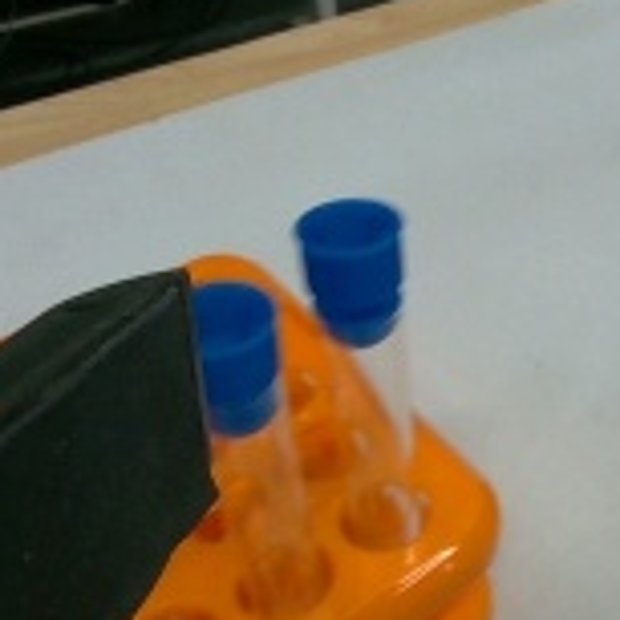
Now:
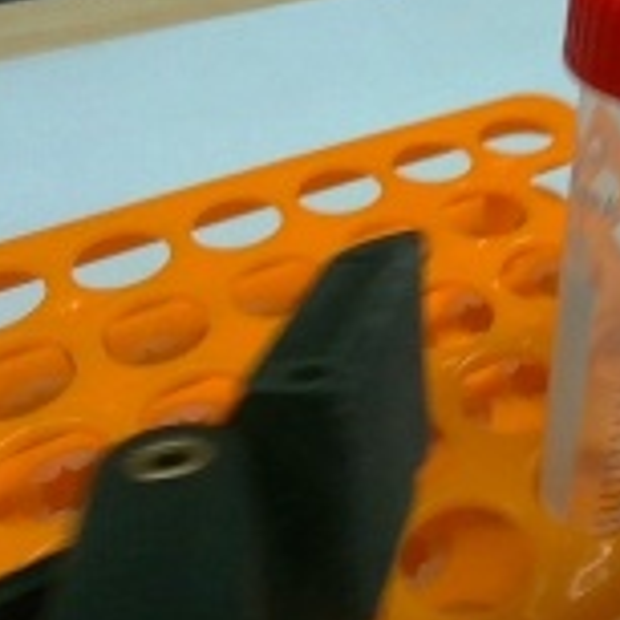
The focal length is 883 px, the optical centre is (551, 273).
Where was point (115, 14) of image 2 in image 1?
out of view
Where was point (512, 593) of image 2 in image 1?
out of view
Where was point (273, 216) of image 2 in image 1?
out of view
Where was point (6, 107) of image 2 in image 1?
out of view
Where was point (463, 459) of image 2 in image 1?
out of view
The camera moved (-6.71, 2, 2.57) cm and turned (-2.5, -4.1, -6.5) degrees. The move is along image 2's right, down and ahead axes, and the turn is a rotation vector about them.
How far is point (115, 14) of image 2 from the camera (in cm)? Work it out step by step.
In image 1: out of view, so can't triangulate
Depth: about 38.5 cm
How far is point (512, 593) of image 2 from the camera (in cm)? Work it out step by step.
In image 1: out of view, so can't triangulate
Depth: about 12.1 cm
